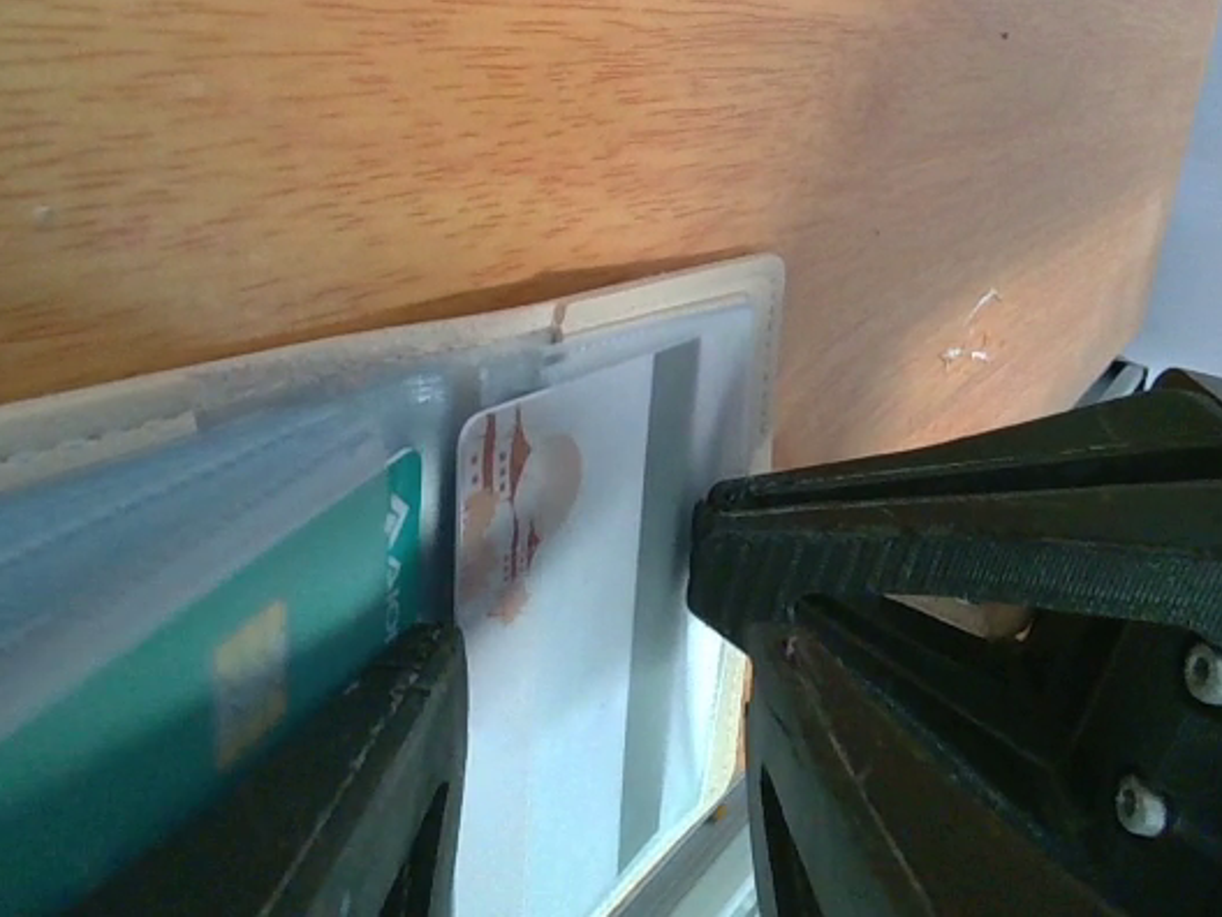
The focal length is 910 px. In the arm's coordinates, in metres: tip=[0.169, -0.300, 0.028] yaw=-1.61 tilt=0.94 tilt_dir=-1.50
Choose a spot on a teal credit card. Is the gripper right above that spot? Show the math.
Teal credit card: pixel (38, 818)
Spot straight below the gripper: (463, 601)
Error right in the picture ~ -0.046 m
Error up in the picture ~ 0.005 m, ignoring height (the point only appears below the landing spot because of the viewpoint)
Picture right, in the arm's axes = (cos(yaw), sin(yaw)) = (cos(-1.61), sin(-1.61)) = (-0.039, -0.999)
Picture up, in the arm's axes = (-sin(yaw), cos(yaw)) = (0.999, -0.039)
Move = error right * picture right + error up * picture up = -0.046 * (-0.039, -0.999) + 0.005 * (0.999, -0.039) = (0.007, 0.046) m
New position = tip + move = (0.169, -0.300) + (0.007, 0.046) = (0.176, -0.254) m
Length of the move = sqrt(0.007**2 + 0.046**2) = 0.047 m
Lined up (within 0.02 m)? 0.047 >= 0.02, so no
